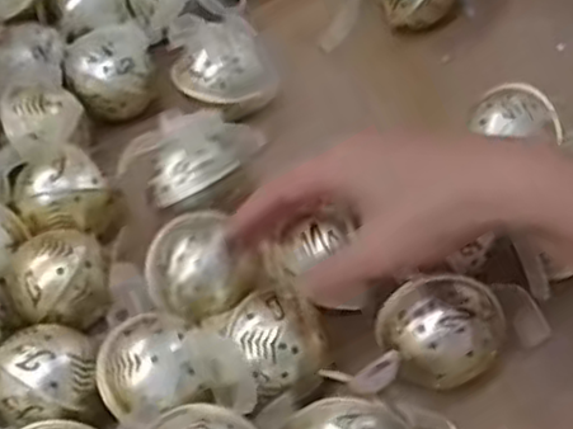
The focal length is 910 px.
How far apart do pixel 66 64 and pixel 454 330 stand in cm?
29.5

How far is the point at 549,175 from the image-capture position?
359mm

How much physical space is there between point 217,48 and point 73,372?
0.214 meters

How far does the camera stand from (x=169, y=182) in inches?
19.68

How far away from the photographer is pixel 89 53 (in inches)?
22.26

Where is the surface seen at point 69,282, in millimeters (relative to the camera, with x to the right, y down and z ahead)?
(-109, 35, 467)

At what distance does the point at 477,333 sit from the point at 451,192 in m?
0.083

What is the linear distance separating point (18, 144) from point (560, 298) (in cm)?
31.4

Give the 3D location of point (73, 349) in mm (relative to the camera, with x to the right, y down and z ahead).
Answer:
(-102, 65, 442)

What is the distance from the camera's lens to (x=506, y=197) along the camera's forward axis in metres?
0.364

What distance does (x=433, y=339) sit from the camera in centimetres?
41.7

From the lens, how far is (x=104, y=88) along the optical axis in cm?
56.4

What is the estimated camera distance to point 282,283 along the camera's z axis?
1.513ft

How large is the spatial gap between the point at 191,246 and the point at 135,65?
159 mm

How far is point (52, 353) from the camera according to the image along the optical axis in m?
0.438

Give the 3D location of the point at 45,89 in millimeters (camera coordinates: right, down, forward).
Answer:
(-142, -73, 554)

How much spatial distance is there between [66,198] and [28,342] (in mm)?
92

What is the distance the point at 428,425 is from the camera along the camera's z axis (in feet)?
1.425
